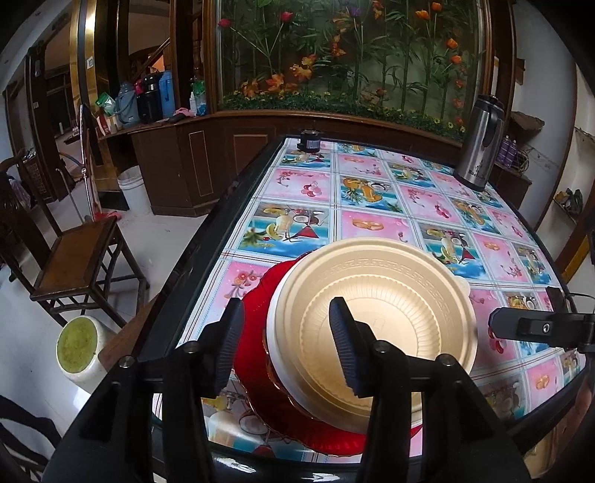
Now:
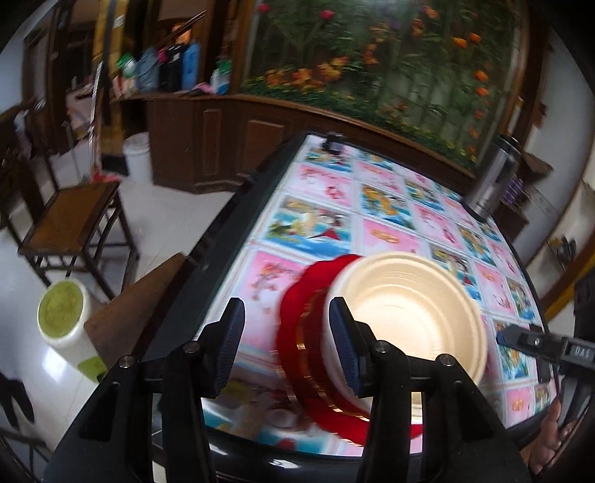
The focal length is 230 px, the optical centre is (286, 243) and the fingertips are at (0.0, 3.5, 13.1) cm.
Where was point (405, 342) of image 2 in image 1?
[386, 335]
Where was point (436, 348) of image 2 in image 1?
[421, 340]
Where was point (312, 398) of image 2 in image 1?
[285, 404]
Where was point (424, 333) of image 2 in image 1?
[407, 324]
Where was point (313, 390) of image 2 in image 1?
[286, 396]
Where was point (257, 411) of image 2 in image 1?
[232, 418]
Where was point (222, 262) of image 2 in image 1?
[197, 277]
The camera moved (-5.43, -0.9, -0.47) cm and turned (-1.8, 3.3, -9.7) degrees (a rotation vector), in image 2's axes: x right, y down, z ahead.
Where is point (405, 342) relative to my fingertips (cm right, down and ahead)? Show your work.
In image 1: (386, 335)
Lens distortion: too large to triangulate
Depth ≈ 17.0 cm
Right of the camera ≈ 10.7 cm
Down from the camera ≈ 8.8 cm
Offset = (right, down, depth) − fingertips = (10.7, 8.8, 17.0) − (0.0, 3.5, 13.1) = (10.7, 5.3, 3.9) cm
Between the fingers? no
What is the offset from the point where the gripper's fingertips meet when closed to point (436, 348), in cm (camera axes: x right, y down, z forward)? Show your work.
In image 1: (421, 340)
Lens distortion: too large to triangulate
Depth ≈ 16.4 cm
Right of the camera ≈ 14.0 cm
Down from the camera ≈ 9.8 cm
Offset = (right, down, depth) − fingertips = (14.0, 9.8, 16.4) − (0.0, 3.5, 13.1) = (14.0, 6.3, 3.3) cm
Between the fingers? no
